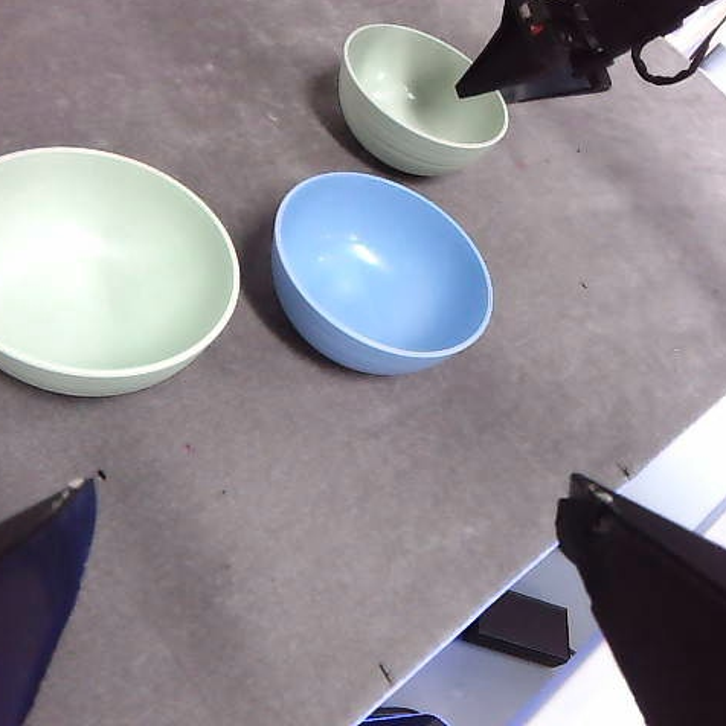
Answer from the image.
Comparing the top green bowl located at (383, 73) with the blue bowl located at (383, 284), the nearer to the camera is the blue bowl.
The span of the top green bowl located at (383, 73) from edge to edge is 133 millimetres.
